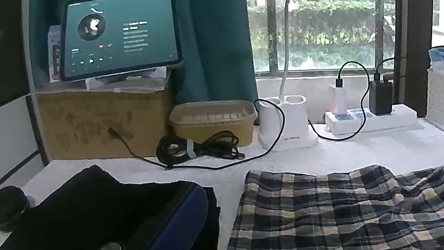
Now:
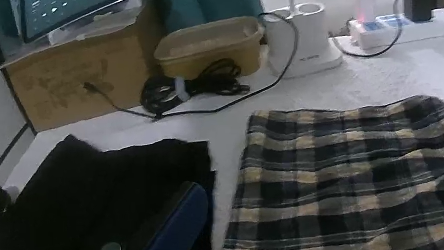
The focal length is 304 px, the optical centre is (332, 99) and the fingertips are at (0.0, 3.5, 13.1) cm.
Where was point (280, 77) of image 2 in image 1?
[268, 150]
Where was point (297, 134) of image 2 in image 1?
[281, 188]
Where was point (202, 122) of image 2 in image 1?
[207, 175]
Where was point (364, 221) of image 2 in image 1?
[327, 240]
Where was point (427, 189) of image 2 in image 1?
[372, 222]
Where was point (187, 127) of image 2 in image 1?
[195, 177]
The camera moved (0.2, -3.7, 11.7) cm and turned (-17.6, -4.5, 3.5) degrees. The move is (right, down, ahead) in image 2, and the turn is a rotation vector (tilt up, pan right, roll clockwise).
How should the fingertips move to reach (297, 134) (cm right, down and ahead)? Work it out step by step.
In image 1: (281, 188)
Lens distortion: too large to triangulate
Depth ≈ 29.0 cm
Right of the camera = (x - centre x) · depth / focal length = (297 - 332) · 29.0 / 304 = -3.3 cm
Down from the camera = (y - centre y) · depth / focal length = (134 - 99) · 29.0 / 304 = 3.3 cm
Offset = (right, down, depth) - fingertips = (-3.3, 3.3, 29.0) - (0.0, 3.5, 13.1) = (-3.3, -0.2, 15.9) cm
Would the fingertips close on that exact spot? no
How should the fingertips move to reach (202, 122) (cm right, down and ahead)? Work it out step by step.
In image 1: (207, 175)
Lens distortion: too large to triangulate
Depth ≈ 33.1 cm
Right of the camera ≈ -15.1 cm
Down from the camera ≈ 2.7 cm
Offset = (right, down, depth) - fingertips = (-15.1, 2.7, 33.1) - (0.0, 3.5, 13.1) = (-15.1, -0.8, 20.0) cm
Would the fingertips close on that exact spot? no
